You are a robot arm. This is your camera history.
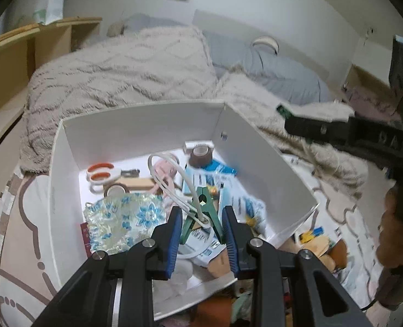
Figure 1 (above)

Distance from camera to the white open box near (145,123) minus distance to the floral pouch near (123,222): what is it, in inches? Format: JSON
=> {"estimate_in": 4.3}
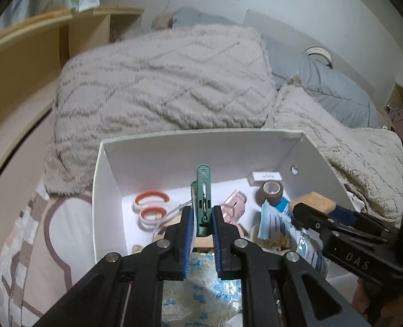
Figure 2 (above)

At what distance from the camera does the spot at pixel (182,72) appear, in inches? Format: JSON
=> {"estimate_in": 13.1}
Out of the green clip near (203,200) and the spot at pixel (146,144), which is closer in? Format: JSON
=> {"estimate": "green clip near (203,200)"}
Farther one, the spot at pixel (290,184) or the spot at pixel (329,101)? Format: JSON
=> {"estimate": "spot at pixel (329,101)"}
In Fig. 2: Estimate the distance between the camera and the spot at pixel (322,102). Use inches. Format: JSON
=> {"estimate_in": 21.8}
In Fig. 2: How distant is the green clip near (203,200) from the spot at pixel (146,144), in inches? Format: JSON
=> {"estimate_in": 4.0}
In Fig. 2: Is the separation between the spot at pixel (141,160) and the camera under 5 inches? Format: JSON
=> {"estimate": false}
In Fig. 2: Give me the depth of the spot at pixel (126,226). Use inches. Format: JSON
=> {"estimate_in": 8.2}
